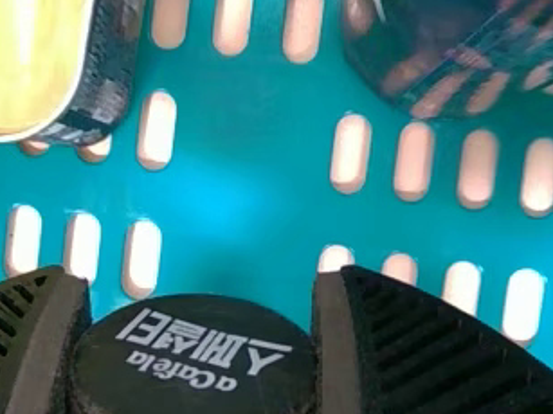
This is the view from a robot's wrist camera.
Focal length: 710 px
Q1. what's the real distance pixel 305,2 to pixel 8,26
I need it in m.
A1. 0.085 metres.

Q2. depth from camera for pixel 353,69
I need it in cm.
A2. 19.8 centimetres.

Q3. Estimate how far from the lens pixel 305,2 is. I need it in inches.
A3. 8.0 inches.

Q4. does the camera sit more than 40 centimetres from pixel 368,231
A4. No.

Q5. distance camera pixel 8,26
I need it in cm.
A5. 15.6 centimetres.

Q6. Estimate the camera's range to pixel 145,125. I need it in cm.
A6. 20.3 centimetres.

